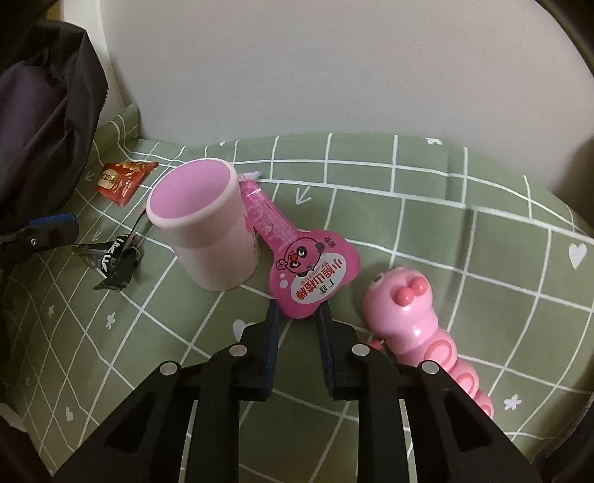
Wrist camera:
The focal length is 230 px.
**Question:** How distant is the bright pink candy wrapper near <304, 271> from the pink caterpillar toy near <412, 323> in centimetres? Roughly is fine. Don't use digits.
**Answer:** Five centimetres

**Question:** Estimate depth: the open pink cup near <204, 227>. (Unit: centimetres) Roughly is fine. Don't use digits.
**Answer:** Eight centimetres

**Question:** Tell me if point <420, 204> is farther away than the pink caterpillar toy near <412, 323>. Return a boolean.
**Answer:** True

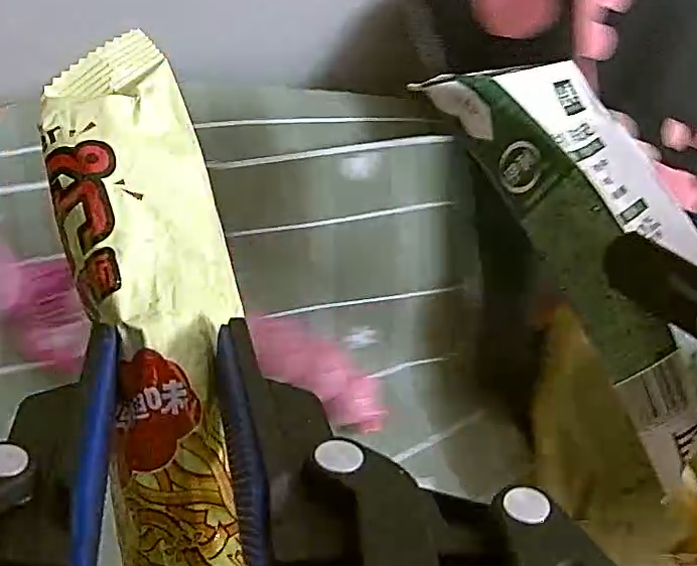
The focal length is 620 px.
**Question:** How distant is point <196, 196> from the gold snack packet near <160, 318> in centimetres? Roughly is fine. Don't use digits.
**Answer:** Three centimetres

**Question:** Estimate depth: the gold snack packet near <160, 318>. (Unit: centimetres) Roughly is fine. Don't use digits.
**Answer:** Twelve centimetres

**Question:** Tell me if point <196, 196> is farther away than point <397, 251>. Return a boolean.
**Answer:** False

